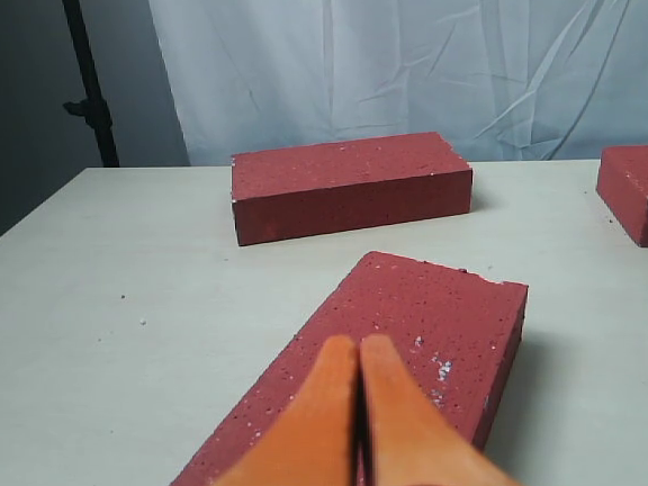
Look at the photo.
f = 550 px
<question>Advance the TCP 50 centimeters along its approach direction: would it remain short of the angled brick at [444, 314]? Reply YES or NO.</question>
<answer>NO</answer>
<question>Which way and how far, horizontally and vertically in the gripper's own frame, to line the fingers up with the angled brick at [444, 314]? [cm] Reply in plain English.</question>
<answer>Aligning the claw with the angled brick at [444, 314] in the gripper's own frame takes 5.8 centimeters right and 10.3 centimeters down.</answer>
